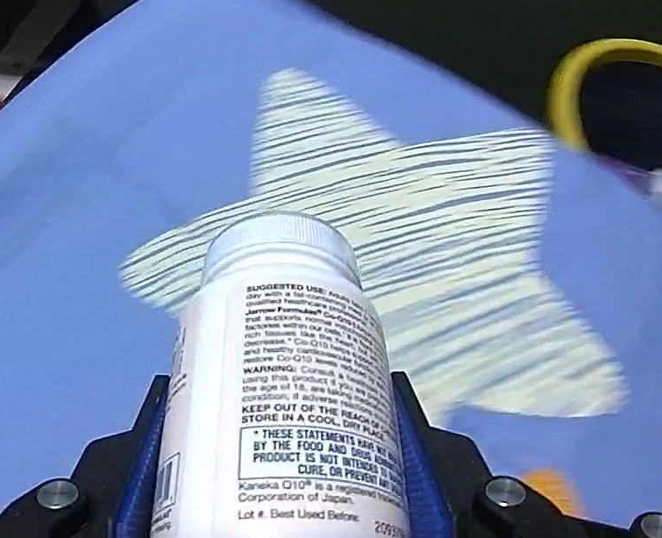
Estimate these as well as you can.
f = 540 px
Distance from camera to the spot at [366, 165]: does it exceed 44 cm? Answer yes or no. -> no
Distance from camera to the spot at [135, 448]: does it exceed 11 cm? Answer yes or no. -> no
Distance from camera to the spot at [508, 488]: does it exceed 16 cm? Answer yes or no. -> no
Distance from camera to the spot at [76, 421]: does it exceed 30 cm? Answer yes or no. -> no
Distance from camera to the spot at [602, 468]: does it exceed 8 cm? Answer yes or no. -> yes
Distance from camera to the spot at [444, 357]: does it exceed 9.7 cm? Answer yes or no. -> yes
